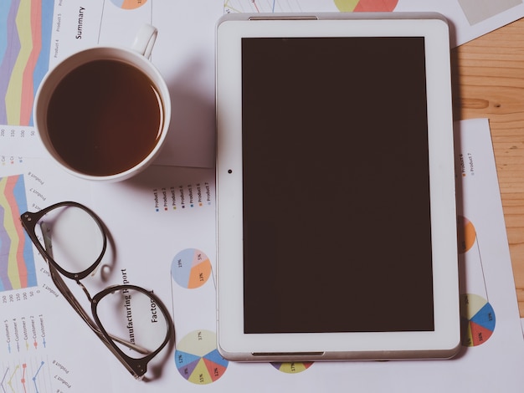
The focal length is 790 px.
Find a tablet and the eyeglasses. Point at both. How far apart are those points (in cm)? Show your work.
Tablet: pixel (336, 188), depth ≈ 56.6 cm
Eyeglasses: pixel (110, 305), depth ≈ 58.4 cm
Difference across the image ≈ 18.7 cm
Depth difference = 58.4 − 56.6 = 1.8 cm
Straight-line distance = √(difference across the image² + depth difference²) = √(18.7² + 1.8²) = 18.8 cm
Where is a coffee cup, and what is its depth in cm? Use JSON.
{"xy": [105, 110], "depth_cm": 55.1}
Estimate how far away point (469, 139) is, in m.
0.585
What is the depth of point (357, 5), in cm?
58.7
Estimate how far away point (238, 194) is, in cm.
56.5
